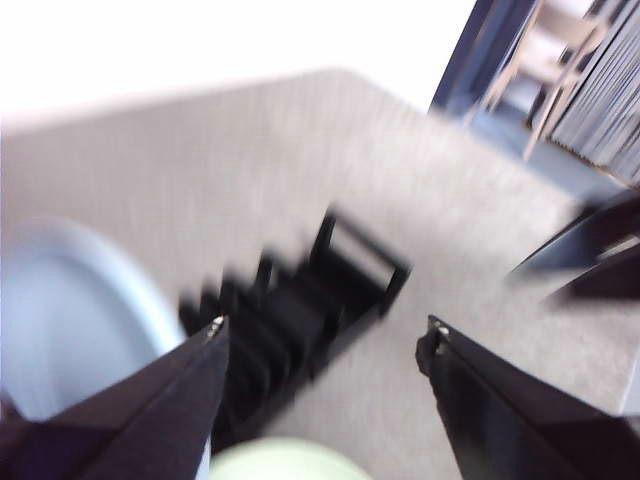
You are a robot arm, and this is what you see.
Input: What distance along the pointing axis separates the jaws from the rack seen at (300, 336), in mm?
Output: About 242 mm.
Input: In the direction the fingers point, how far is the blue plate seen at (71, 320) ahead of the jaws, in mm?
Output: About 161 mm.
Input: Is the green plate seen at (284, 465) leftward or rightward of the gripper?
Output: Left.
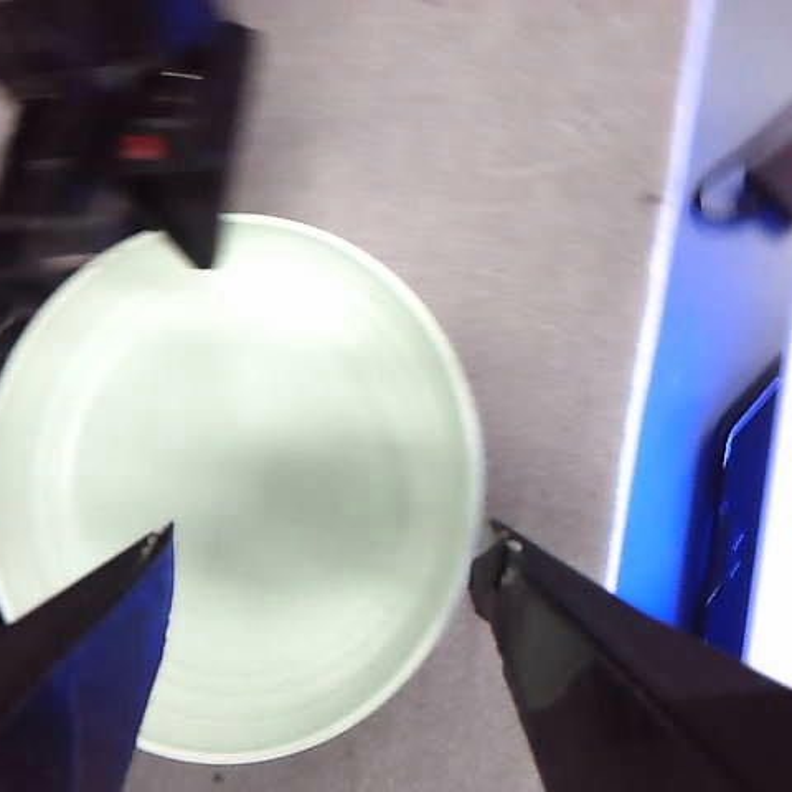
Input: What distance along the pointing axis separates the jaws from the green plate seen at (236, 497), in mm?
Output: About 166 mm.
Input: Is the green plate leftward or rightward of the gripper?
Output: Left.
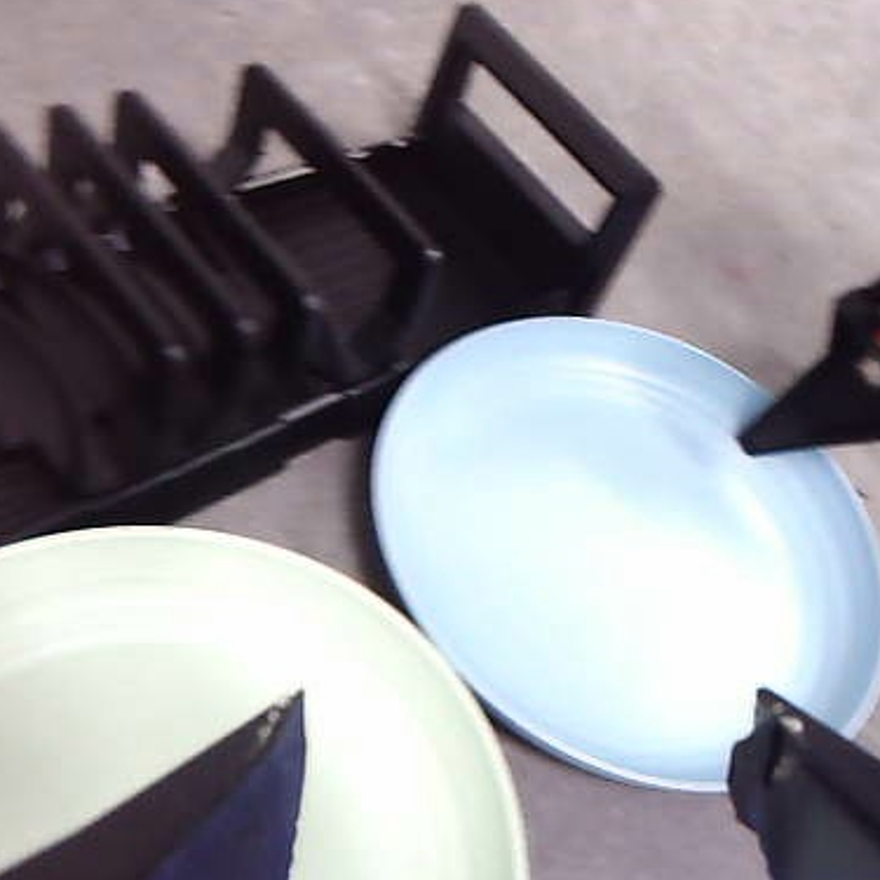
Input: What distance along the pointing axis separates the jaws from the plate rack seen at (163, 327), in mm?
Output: About 193 mm.
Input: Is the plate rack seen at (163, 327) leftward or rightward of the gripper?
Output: Left.
